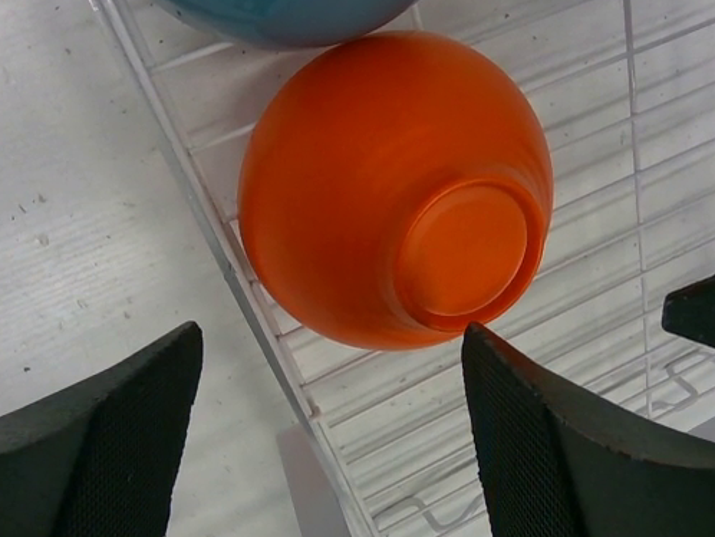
The depth of the orange bowl located at <391, 188> is 148 mm.
Between the surface at <610, 12> and the surface at <91, 131>, the one more in the foreground is the surface at <91, 131>.
The actual distance between the orange bowl located at <391, 188> and the surface at <259, 62> is close to 100 mm.
The surface at <254, 524> lies at roughly 312 mm from the camera.
